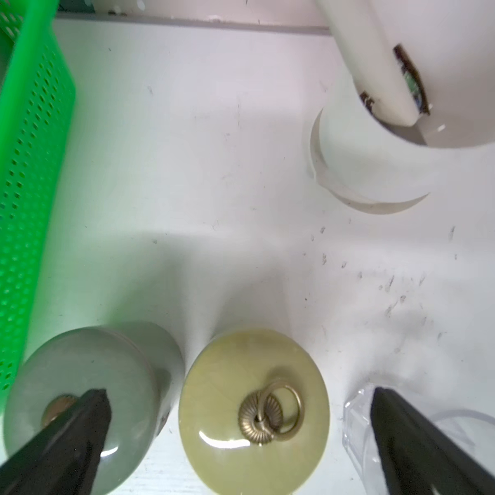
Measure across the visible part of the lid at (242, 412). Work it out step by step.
Actual size: about 7.7 cm
Edge pixels: (179, 412), (329, 412)
Size in pixels = 329 - 179 = 150 px
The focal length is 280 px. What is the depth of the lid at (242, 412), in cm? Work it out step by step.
Distance from the camera = focal length * actual size / size in pixels = 280 * 7.7 / 150 = 14.4 cm
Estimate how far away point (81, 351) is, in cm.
14.6
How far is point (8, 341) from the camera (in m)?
0.201
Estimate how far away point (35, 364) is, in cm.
14.6
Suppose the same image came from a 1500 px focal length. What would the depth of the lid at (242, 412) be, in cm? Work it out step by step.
Distance from the camera = focal length * actual size / size in pixels = 1500 * 7.7 / 150 = 77.0 cm
